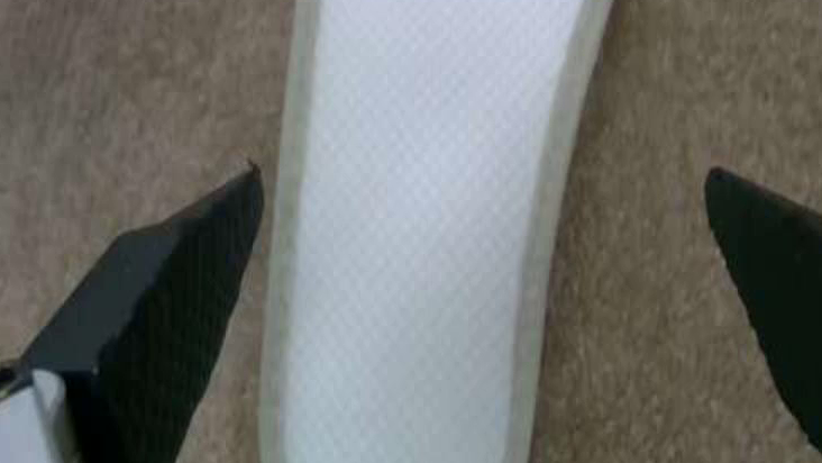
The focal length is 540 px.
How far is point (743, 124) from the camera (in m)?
0.17
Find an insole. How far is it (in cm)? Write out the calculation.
Pixel: (441, 157)
Edge pixels: (280, 131), (564, 186)
Span in pixels = √((564 − 280)² + (186 − 131)²) = 289 px
Actual span ≈ 9.3 cm
Depth = focal length × actual span / span in pixels = 540 × 9.3 / 289 = 17.4 cm
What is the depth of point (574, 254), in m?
0.17
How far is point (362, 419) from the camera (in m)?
0.16
